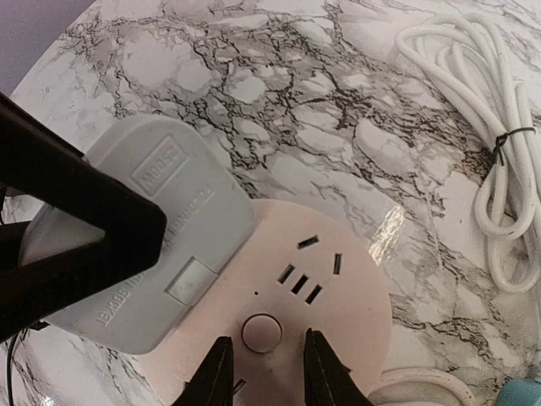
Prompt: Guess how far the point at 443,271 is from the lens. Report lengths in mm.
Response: 124 millimeters

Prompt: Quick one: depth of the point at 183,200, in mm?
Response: 76 millimeters

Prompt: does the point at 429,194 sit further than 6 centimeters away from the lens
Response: yes

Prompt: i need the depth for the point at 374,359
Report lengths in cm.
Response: 9.4 centimeters

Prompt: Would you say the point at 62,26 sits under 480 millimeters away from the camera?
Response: yes

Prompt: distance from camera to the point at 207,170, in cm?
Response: 7.8 centimeters

